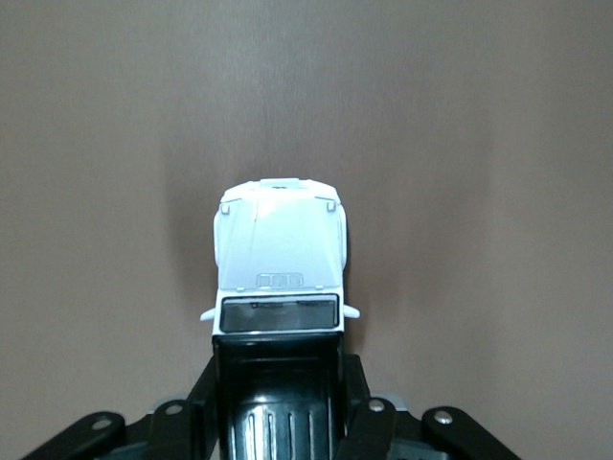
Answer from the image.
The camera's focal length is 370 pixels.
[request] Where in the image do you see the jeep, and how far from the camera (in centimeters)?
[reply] (279, 253), 13.6 cm
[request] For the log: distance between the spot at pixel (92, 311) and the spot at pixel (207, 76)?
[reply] 11.7 cm
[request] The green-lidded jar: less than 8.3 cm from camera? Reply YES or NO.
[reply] No green-lidded jar in view
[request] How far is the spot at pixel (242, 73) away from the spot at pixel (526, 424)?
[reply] 20.7 cm
